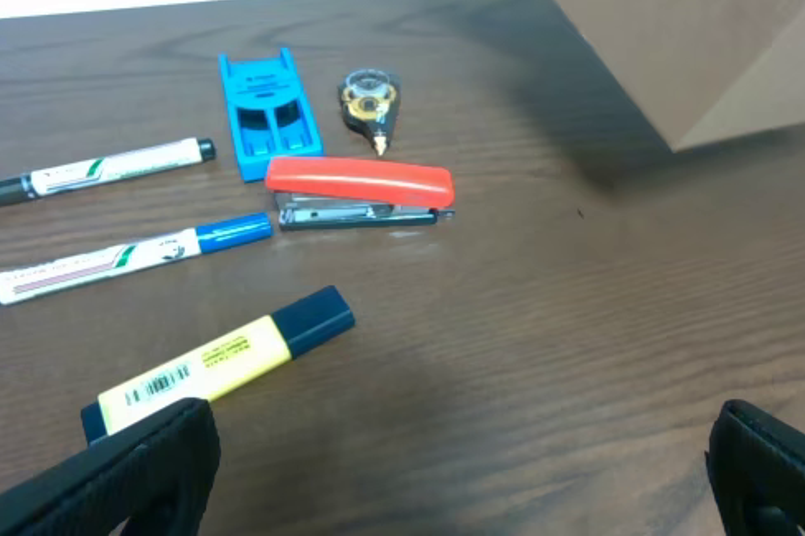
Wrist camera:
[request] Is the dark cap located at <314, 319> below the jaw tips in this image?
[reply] No.
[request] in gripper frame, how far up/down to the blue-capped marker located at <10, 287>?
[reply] In the gripper's own frame, the vertical correction needed to align with the blue-capped marker located at <10, 287> is 2.5 inches down.
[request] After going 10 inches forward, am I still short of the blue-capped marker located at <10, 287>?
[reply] No.
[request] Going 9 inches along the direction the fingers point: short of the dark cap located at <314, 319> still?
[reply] No.
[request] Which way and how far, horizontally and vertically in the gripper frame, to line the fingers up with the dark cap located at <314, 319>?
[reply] The in-plane displacement from the gripper axis to the dark cap located at <314, 319> amounts to 2.7 inches left and 2.9 inches down.
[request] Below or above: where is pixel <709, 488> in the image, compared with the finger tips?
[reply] Pixel <709, 488> appears below the finger tips in the image.
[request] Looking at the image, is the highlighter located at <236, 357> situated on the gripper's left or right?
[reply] Measured against the claw, the highlighter located at <236, 357> lies left.
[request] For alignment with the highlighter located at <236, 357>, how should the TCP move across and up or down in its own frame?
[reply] The alignment correction needed for the highlighter located at <236, 357> in the gripper's frame is 3.9 inches left and 3.1 inches down.
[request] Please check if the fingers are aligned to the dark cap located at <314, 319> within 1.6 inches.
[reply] No.
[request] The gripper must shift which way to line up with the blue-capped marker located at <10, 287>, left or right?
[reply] Relative to the gripper, the blue-capped marker located at <10, 287> is on the left.
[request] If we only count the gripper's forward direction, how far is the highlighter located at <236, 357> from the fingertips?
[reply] Along the tool axis, the highlighter located at <236, 357> sits beyond the tool tip by 4.7 inches.
